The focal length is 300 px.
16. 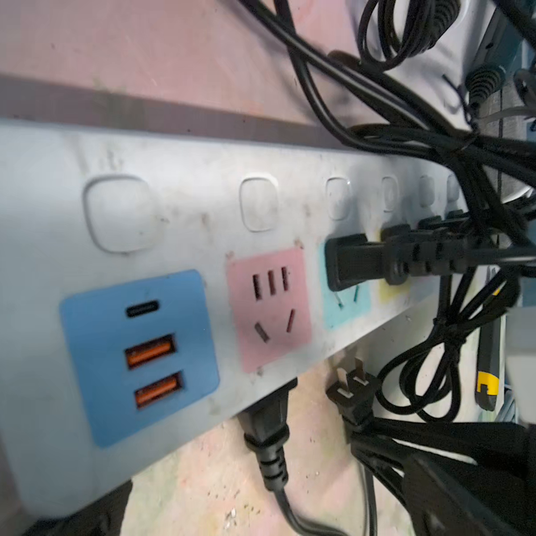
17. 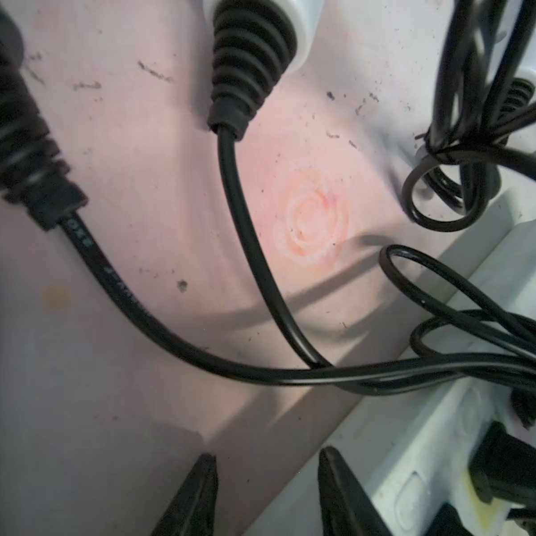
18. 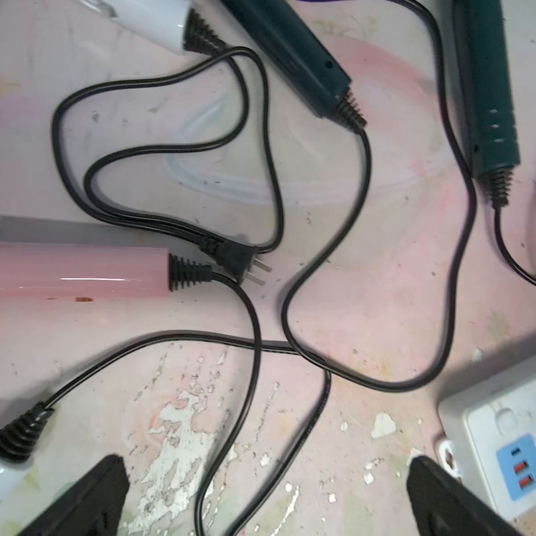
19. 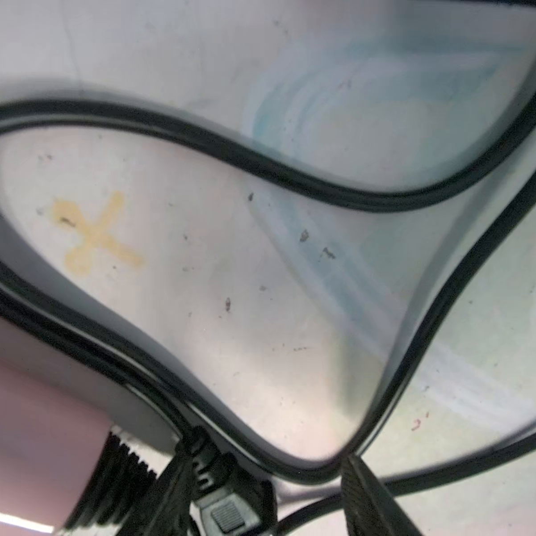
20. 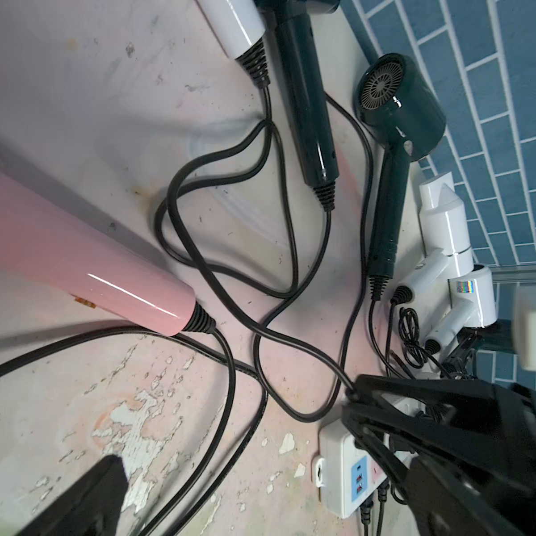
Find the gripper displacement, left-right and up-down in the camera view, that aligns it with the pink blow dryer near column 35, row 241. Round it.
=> 10 cm to the left / 5 cm up.
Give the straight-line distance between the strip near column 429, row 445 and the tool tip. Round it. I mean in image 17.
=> 6 cm.
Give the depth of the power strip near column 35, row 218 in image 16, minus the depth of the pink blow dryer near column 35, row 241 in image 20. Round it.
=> -6 cm.
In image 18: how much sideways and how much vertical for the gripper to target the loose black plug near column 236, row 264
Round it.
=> 2 cm to the left / 1 cm up.
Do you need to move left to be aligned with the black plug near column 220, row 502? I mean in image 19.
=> Yes.
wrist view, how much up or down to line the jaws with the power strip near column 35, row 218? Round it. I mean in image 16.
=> 7 cm up.
